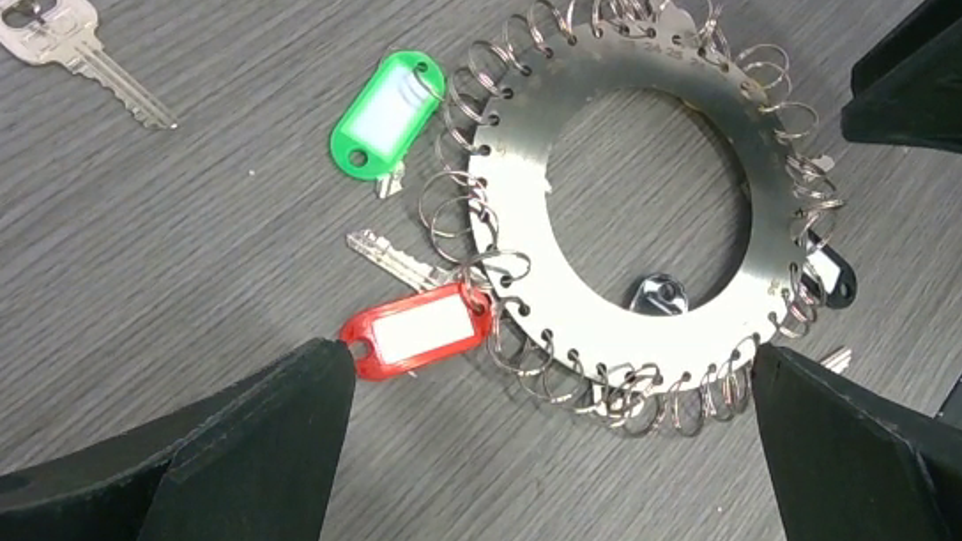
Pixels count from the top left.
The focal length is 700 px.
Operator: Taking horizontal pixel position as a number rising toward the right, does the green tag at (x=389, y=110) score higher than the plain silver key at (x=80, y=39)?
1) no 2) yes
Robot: 2)
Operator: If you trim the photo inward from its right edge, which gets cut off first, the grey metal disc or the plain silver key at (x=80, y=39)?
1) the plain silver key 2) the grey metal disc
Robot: 2)
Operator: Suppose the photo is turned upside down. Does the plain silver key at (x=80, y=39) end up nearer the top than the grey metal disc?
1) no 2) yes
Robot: 1)
